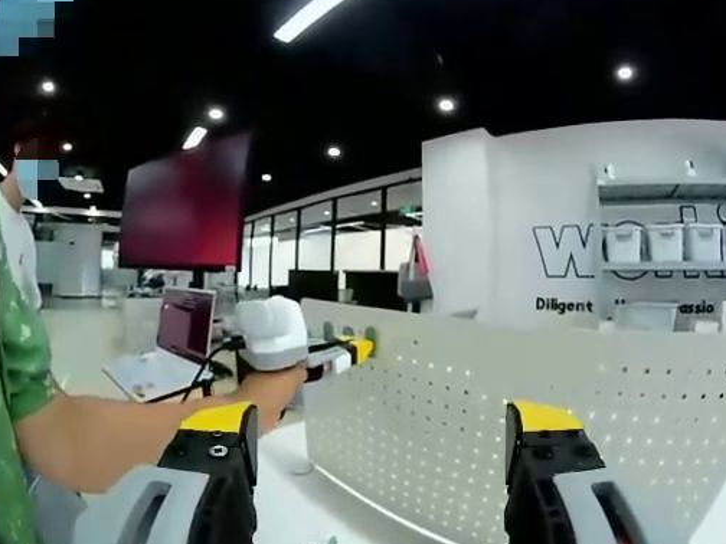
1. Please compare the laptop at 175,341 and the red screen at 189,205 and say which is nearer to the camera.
The red screen
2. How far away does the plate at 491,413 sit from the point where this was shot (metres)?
0.301 m
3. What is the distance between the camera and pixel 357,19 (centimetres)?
179.4 cm
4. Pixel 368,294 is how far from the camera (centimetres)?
405.1 cm
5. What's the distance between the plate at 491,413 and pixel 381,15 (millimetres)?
2593 mm
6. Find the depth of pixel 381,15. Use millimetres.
1736 mm
